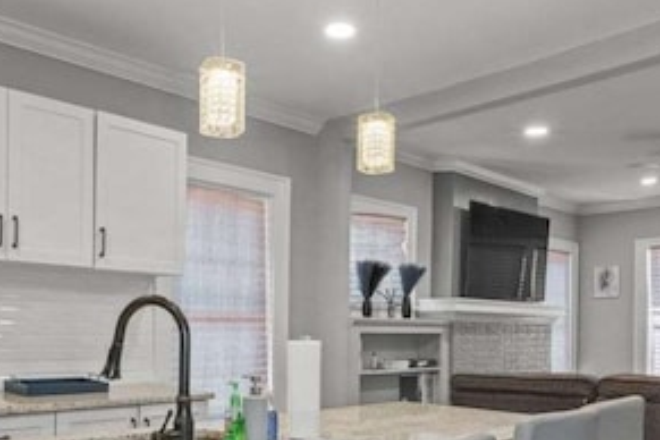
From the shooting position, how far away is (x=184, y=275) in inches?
171

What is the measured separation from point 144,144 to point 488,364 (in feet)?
13.4

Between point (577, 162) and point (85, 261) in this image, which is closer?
point (85, 261)

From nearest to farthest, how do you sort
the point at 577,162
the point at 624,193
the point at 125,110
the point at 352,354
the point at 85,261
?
the point at 85,261, the point at 125,110, the point at 352,354, the point at 577,162, the point at 624,193

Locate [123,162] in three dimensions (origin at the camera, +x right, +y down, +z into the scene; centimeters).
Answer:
(-115, -31, 373)

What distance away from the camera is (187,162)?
14.0 ft

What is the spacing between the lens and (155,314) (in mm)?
4110

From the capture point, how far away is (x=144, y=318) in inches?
160

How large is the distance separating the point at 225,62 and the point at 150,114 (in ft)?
7.23

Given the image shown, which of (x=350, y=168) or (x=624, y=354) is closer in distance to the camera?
(x=350, y=168)

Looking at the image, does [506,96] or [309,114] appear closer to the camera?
[506,96]

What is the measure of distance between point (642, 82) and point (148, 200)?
3.11 m

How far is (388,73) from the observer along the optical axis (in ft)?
14.5

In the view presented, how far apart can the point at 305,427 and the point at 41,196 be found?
2034 mm

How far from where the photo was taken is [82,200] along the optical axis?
11.5 feet

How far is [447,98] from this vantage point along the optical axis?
467cm

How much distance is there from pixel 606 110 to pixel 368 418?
3391 millimetres

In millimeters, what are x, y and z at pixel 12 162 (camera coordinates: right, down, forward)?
(-1561, -276, 3261)

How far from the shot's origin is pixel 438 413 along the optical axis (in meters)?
2.80

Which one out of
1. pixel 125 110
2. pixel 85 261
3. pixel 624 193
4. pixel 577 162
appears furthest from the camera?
pixel 624 193

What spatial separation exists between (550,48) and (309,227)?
203 centimetres

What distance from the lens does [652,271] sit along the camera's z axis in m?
8.39

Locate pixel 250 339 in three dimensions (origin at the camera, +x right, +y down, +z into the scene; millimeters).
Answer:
(-573, 852, 4701)
